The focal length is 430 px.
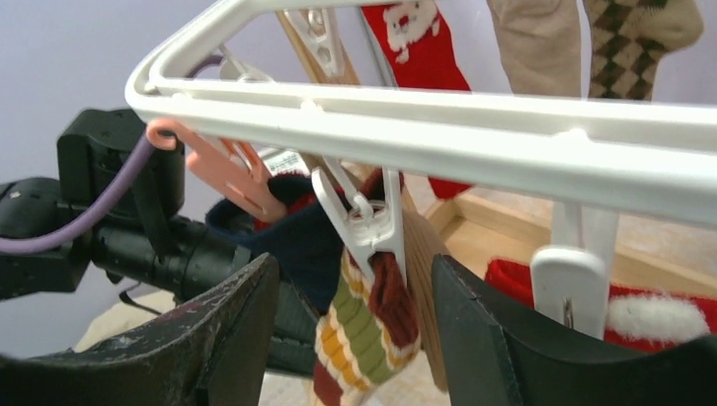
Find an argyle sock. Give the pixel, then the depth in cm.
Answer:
(632, 33), 37.7 cm

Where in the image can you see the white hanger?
[542,131]

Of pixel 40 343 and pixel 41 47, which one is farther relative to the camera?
pixel 40 343

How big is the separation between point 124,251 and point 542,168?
296 mm

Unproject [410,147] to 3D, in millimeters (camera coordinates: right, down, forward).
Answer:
(13, -13, 103)

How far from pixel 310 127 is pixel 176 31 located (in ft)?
2.22

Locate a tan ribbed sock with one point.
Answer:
[425, 261]

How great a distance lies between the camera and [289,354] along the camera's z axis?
29.3cm

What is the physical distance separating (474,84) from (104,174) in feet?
2.06

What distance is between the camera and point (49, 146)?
641mm

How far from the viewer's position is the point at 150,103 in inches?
6.77

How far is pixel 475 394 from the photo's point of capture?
3.77 inches

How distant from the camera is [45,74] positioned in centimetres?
60.9

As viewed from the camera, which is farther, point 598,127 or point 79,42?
point 79,42

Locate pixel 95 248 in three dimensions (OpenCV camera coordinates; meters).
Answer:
(-0.185, 0.032, 0.302)

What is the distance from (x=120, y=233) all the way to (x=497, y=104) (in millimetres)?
288

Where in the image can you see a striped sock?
(368, 330)

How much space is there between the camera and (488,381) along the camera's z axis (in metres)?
0.09

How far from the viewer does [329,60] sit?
278 millimetres

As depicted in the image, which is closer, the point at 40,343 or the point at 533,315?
the point at 533,315

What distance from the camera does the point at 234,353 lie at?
97mm
